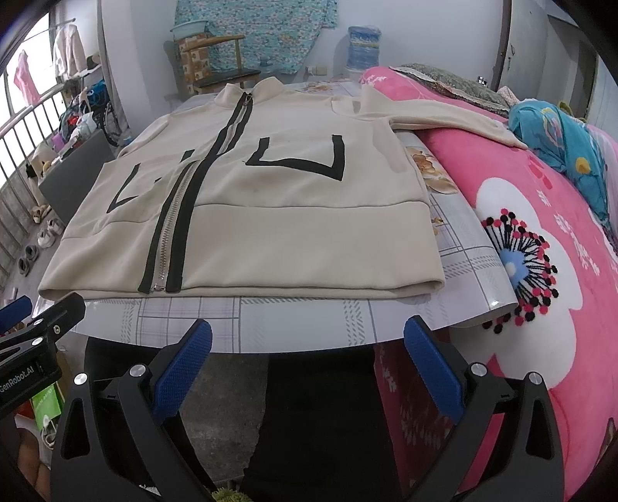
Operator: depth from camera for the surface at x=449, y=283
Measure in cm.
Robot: 17.2 cm.
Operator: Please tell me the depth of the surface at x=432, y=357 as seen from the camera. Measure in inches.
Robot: 3.1 in.
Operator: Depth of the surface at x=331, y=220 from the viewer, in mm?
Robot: 216 mm.
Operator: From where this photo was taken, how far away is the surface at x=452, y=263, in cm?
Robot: 18.1 cm.
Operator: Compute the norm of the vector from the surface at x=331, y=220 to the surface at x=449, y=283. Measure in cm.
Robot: 11.9 cm.
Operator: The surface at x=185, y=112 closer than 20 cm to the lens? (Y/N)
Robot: N.
